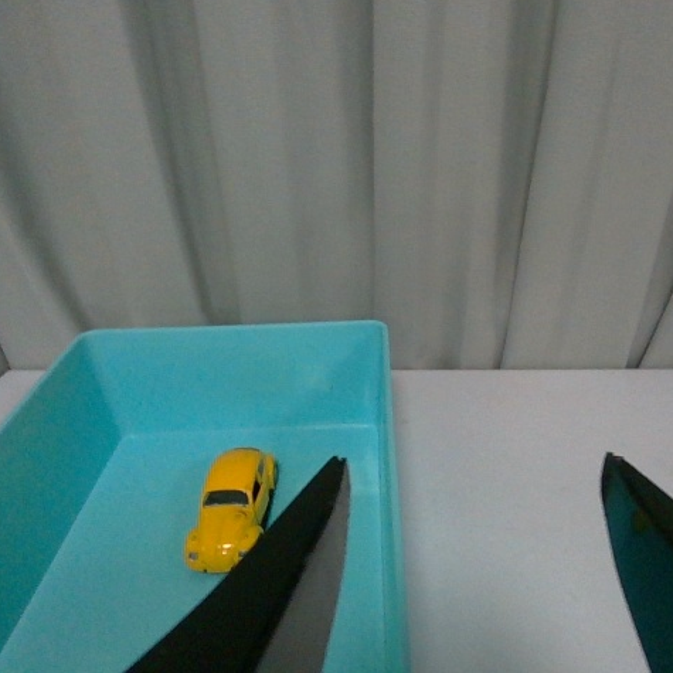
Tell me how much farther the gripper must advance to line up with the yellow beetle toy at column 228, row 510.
18.7 centimeters

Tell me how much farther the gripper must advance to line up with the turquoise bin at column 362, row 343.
32.0 centimeters

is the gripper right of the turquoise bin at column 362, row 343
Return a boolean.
true

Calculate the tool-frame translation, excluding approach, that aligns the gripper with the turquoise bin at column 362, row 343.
left by 5.1 centimeters and down by 16.3 centimeters

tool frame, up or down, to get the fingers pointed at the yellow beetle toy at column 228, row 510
down

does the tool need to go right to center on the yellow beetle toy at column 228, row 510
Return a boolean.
false

